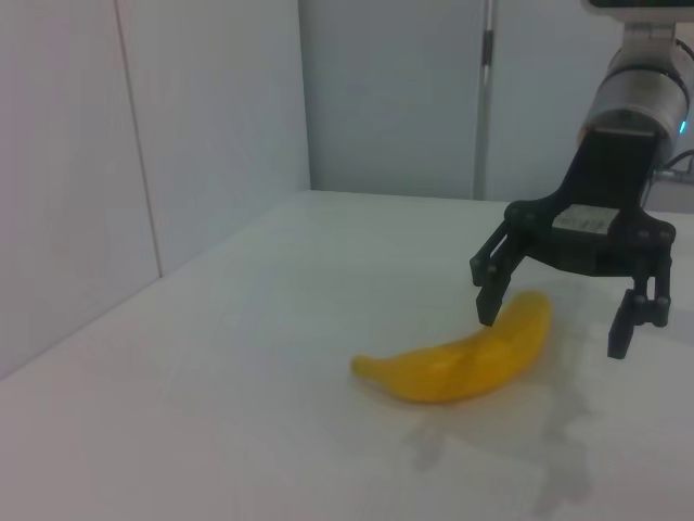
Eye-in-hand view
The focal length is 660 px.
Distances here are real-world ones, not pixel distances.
(1) Tell me the distance between point (180, 128) and point (604, 261). Reply in plain English.
Solution: Estimated: 17.1 in.
(2) Quick one: depth of the pale panelled wall @ (207, 98)? Reply in plain English.
Solution: 27.5 in, roughly.
(3) How far is point (180, 128) from where the picture was taken? Reply in plain English.
Solution: Somewhere near 26.0 in.
(4) quick q: point (604, 261) under 7 in from the cam? Write 1 for yes and 0 for no.
Solution: 0
(5) What's the distance to point (264, 492) from the camera position? Reply in plain English.
Solution: Depth: 14.4 in.
(6) Given point (300, 308) and point (370, 154), return the one closer to the camera. Reply in plain English.
Solution: It's point (300, 308).
(7) camera to point (463, 428) distance pls
Reply in plain English.
Solution: 16.2 in, roughly.
(8) For this image, determine the depth of point (168, 449). Reply in plain English.
Solution: It's about 15.9 in away.
